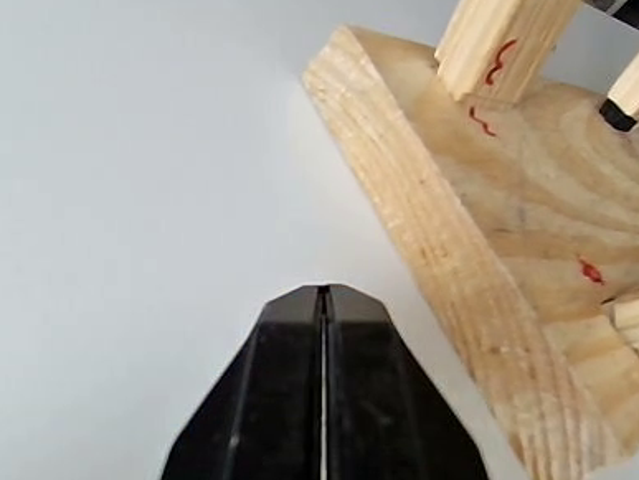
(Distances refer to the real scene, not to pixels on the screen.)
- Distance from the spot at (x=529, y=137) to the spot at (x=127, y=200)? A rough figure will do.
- approximately 17 cm
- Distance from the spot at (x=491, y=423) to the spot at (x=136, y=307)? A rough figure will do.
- approximately 11 cm
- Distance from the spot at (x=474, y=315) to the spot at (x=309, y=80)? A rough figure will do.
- approximately 11 cm
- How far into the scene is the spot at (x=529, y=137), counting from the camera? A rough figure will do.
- approximately 22 cm
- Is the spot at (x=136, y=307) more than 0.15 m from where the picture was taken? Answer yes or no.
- no
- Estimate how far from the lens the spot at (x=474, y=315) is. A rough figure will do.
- approximately 15 cm
